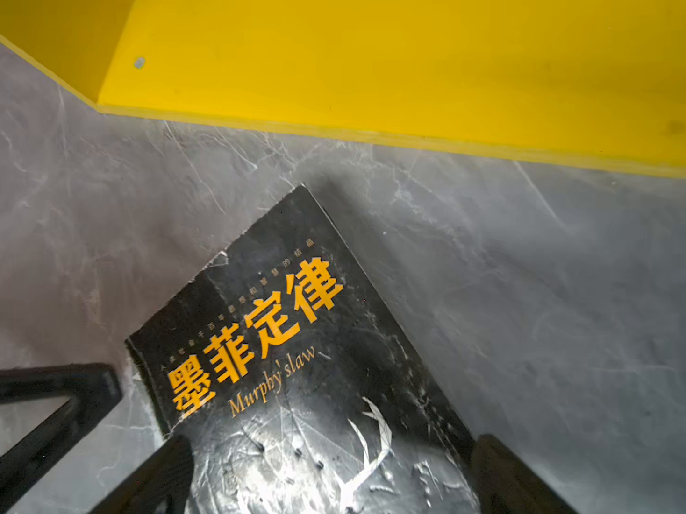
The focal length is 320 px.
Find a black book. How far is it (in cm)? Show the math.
Location: (283, 370)
Opposite edges: (190, 504), (418, 356)
Apparent size = sqrt((418 - 190)^2 + (504 - 356)^2) = 272 px
Physical size ≈ 14.5 cm
Distance = focal length * physical size / apparent size = 320 * 14.5 / 272 = 17.1 cm
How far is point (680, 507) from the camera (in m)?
0.128
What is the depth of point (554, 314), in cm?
15.0
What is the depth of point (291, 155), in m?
0.208
